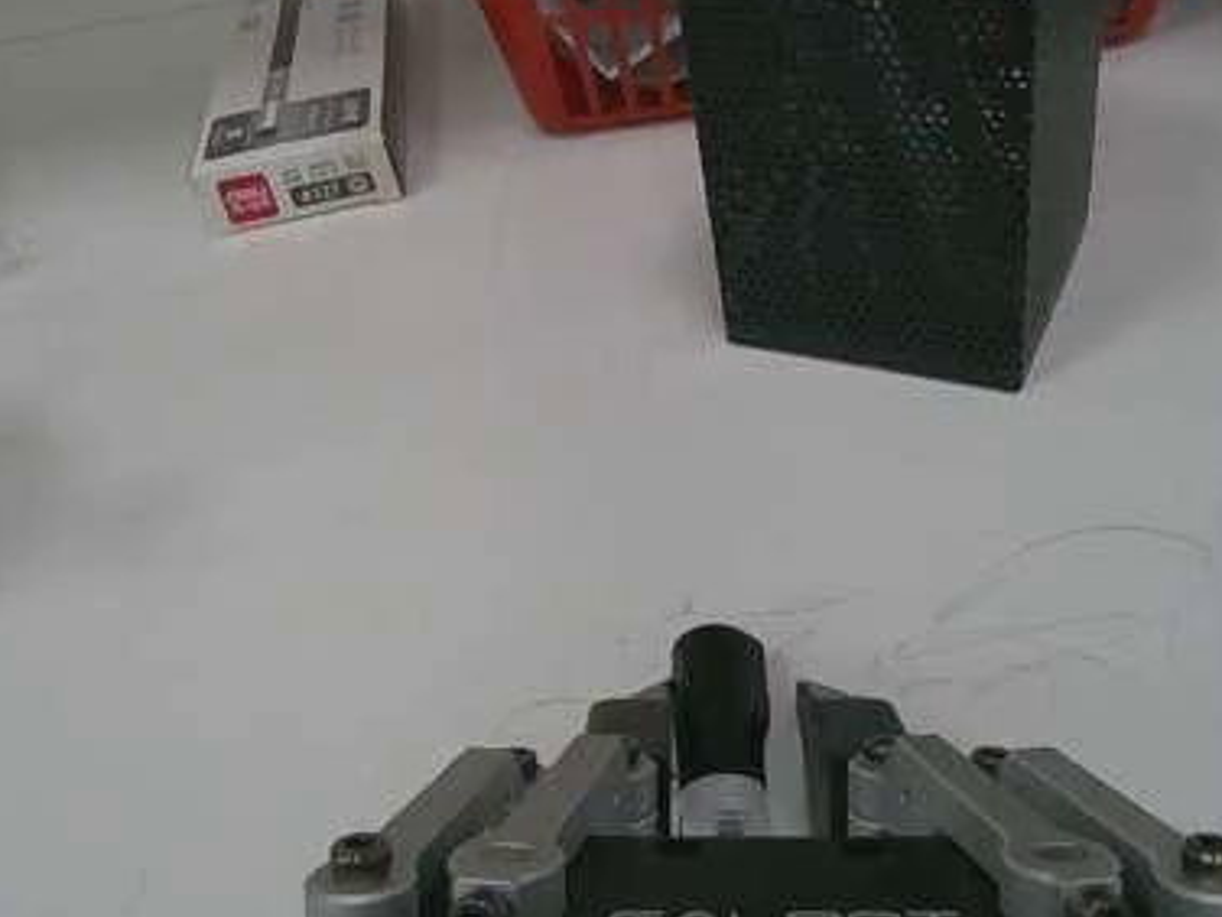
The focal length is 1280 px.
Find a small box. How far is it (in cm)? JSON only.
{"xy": [297, 131], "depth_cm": 35.9}
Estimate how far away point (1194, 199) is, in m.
0.31
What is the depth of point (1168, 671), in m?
0.22
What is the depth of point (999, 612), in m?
0.23
